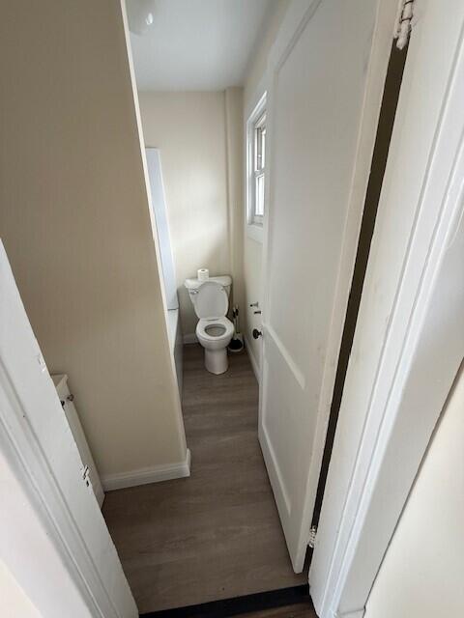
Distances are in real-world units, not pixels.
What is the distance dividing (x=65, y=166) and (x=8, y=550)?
1017 mm

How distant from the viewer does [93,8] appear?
0.73 m

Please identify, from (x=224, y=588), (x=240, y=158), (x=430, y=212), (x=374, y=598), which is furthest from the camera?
(x=240, y=158)

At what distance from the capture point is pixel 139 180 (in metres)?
0.92

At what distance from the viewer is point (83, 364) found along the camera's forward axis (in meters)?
1.14

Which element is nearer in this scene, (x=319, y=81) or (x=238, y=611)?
(x=319, y=81)

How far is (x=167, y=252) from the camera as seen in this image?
254 centimetres

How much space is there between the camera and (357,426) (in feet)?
2.07

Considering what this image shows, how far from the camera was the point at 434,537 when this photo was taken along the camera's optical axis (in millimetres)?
578

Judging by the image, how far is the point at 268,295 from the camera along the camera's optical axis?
122 cm

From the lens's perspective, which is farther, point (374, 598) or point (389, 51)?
point (374, 598)

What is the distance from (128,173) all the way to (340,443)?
3.61ft

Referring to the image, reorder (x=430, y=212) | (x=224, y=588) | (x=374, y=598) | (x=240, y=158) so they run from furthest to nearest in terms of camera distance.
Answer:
(x=240, y=158)
(x=224, y=588)
(x=374, y=598)
(x=430, y=212)

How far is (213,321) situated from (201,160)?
4.84 ft

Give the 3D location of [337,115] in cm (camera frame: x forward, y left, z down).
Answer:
(57, -23, -43)

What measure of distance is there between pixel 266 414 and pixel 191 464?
57 centimetres

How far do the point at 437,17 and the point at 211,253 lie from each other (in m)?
2.32

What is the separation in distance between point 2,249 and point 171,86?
7.79ft

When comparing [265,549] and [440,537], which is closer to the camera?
[440,537]

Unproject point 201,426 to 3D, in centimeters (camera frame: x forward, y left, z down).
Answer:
(182, 22, 83)

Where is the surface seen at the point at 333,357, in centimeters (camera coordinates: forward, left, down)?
(67, -27, 13)

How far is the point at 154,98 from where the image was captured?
215cm

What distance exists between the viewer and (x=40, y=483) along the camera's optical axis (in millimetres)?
474
